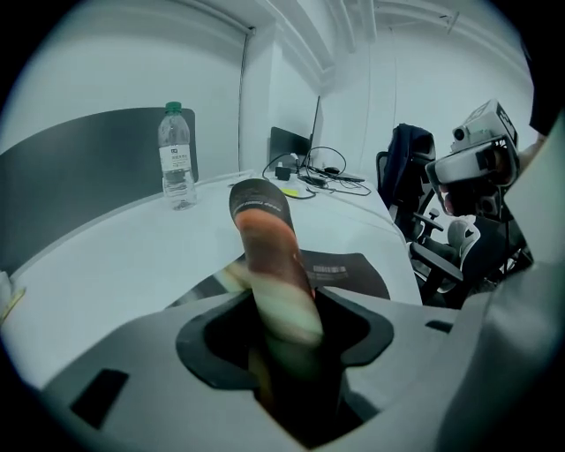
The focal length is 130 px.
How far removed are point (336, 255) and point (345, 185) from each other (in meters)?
0.54

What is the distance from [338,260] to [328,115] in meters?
1.78

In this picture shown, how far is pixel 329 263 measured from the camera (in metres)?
0.15

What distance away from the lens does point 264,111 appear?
2.040 ft

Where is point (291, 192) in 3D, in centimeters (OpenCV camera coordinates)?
(2.3, -9.1, 37.1)

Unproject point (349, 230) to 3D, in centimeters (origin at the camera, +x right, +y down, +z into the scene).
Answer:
(12.1, 1.1, 23.2)

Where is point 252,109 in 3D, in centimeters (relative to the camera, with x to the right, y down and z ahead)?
(-18.4, -69.3, 64.5)

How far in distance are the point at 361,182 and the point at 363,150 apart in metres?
0.86

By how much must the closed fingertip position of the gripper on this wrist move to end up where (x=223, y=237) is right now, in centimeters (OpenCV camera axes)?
(-9.6, -3.4, 7.6)

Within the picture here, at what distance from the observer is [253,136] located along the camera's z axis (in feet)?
2.36

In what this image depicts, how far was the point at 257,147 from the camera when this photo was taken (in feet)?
2.43

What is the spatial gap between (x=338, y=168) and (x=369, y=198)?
4.053ft

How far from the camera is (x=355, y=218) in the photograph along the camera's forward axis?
0.933ft

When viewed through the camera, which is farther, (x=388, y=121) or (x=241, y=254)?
(x=388, y=121)

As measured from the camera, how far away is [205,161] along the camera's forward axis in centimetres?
62.6

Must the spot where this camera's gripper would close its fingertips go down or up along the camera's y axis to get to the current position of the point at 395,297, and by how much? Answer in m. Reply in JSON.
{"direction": "down", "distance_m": 0.027}

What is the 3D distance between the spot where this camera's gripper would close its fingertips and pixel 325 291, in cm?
2.9

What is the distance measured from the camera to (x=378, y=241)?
207 mm

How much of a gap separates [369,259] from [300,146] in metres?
1.04

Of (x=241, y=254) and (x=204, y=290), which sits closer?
(x=204, y=290)

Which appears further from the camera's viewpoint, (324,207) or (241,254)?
(324,207)

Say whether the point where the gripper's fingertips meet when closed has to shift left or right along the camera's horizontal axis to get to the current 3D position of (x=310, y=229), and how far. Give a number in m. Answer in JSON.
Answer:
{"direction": "right", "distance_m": 0.038}

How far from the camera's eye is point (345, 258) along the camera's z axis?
0.16 m

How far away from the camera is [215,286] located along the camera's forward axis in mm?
125

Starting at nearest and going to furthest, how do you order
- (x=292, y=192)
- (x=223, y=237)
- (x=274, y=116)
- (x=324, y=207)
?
(x=223, y=237) < (x=324, y=207) < (x=292, y=192) < (x=274, y=116)

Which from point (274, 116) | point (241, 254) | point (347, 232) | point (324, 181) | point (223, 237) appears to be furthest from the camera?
point (274, 116)

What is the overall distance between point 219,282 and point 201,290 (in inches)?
0.84
